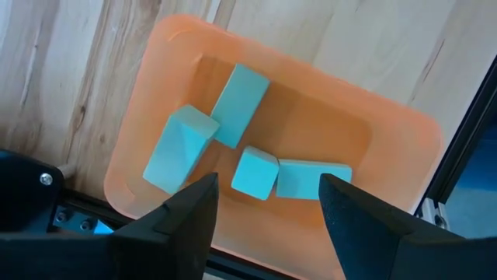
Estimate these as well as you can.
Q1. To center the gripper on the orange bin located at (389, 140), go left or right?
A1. right

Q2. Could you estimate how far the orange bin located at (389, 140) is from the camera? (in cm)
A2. 22.1 cm

